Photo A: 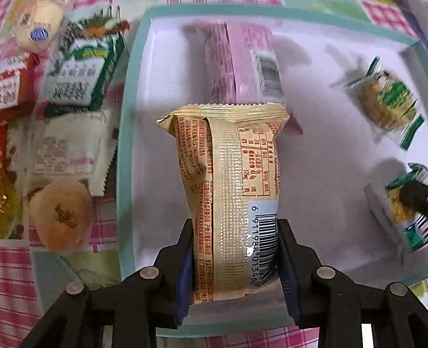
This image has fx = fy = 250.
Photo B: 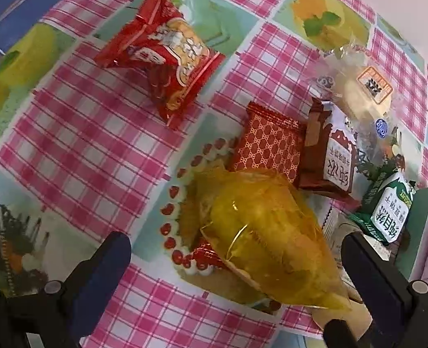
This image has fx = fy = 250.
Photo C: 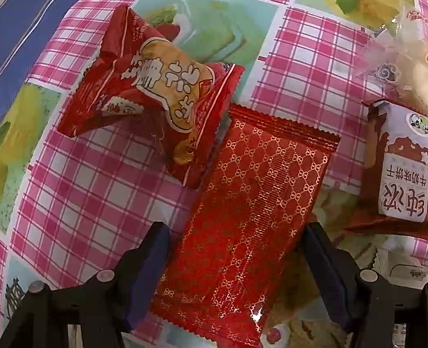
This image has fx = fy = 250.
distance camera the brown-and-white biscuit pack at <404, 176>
Approximately 96 millimetres.
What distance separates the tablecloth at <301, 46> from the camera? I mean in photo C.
Approximately 142 millimetres.
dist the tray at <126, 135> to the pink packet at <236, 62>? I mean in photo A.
Approximately 80 millimetres.
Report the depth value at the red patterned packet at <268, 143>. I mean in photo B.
Approximately 170 millimetres.
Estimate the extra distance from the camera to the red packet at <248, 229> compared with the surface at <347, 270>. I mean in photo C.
Approximately 36 millimetres.
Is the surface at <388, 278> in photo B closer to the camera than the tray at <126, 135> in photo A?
Yes.
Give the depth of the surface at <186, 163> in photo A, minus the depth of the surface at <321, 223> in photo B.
-86 millimetres.
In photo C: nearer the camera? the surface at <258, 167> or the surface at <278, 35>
The surface at <258, 167>.
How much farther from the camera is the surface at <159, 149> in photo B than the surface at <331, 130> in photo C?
38 millimetres.
